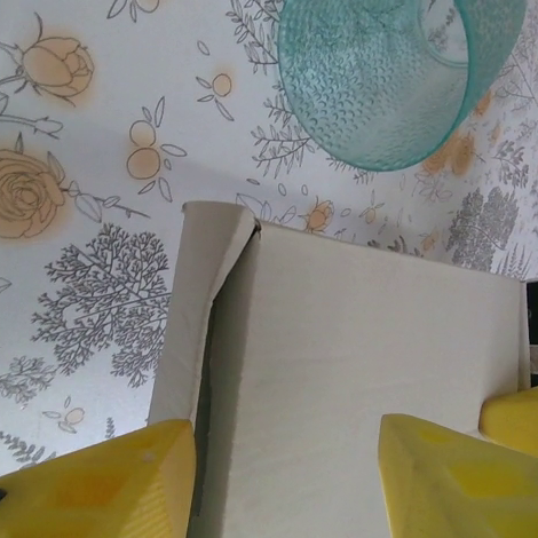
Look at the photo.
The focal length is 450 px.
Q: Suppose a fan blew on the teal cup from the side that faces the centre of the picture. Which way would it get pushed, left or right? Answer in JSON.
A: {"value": "right"}
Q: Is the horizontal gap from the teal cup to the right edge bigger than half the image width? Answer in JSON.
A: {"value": "no"}
